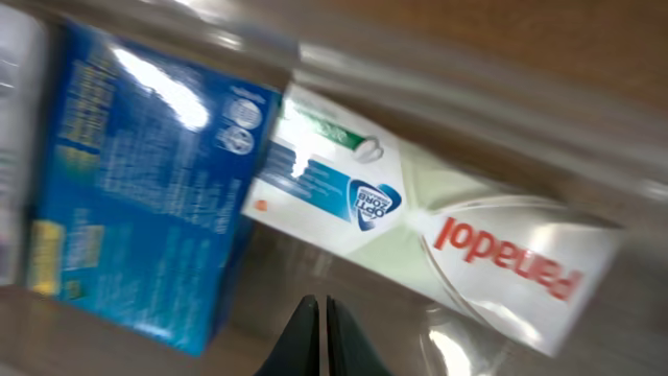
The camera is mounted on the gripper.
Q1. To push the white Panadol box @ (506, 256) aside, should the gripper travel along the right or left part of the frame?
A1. right

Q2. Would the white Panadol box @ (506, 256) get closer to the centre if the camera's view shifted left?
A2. no

